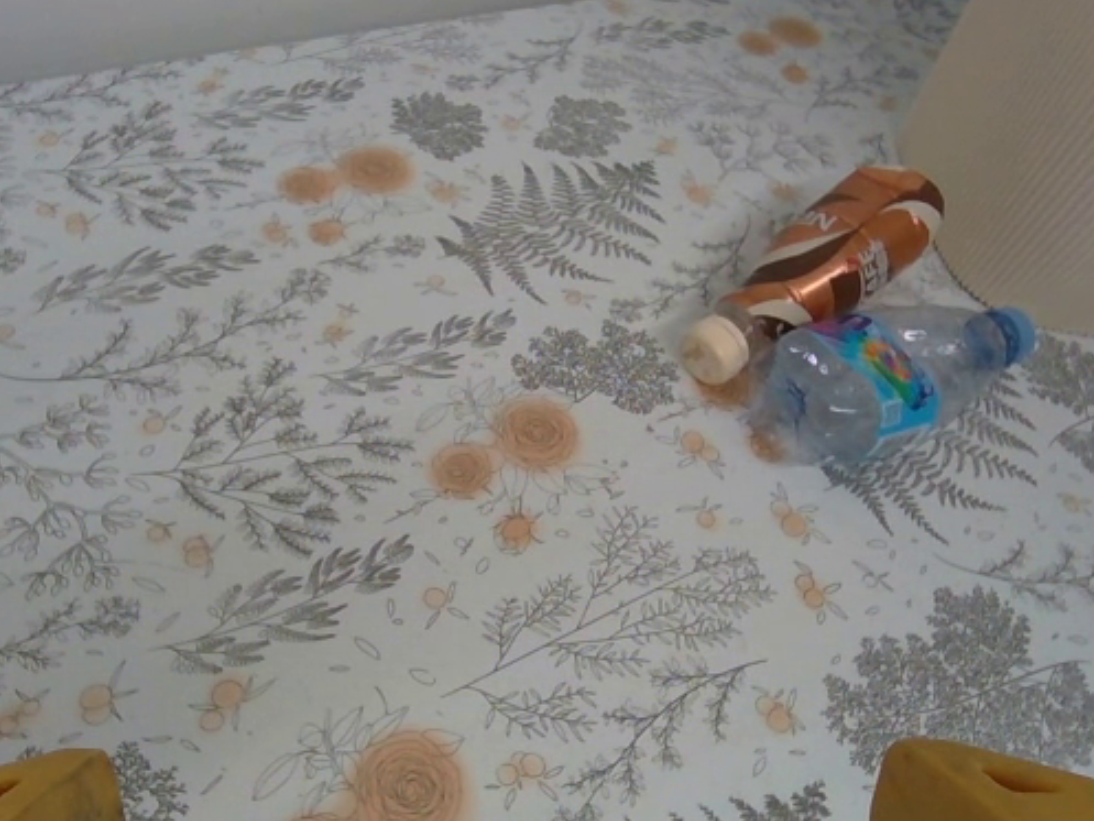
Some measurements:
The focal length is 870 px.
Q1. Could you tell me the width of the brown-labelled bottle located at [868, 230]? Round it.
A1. Around 5 cm.

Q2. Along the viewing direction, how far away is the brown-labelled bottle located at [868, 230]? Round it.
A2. Around 44 cm.

